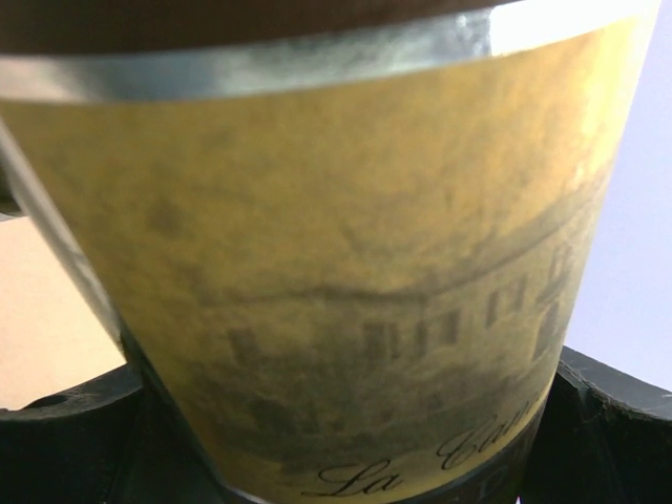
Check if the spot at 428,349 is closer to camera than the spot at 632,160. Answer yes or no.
Yes.
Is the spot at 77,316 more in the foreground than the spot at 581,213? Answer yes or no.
No.
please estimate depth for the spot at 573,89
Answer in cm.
5.2 centimetres.
